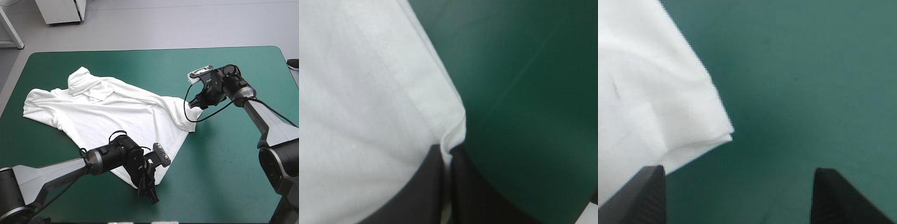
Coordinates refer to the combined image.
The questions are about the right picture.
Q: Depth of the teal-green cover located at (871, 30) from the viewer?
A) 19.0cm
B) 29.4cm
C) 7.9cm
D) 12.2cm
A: A)
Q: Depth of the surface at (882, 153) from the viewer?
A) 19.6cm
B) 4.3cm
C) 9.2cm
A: A)
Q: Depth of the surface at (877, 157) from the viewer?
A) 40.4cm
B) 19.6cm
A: B)
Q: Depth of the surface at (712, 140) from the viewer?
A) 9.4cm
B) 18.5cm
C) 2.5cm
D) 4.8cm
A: B)
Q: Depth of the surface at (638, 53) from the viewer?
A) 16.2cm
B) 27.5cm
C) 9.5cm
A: A)
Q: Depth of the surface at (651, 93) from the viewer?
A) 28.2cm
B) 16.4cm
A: B)
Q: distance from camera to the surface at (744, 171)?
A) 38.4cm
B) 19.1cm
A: B)
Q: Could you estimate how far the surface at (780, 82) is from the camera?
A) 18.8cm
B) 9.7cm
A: A)
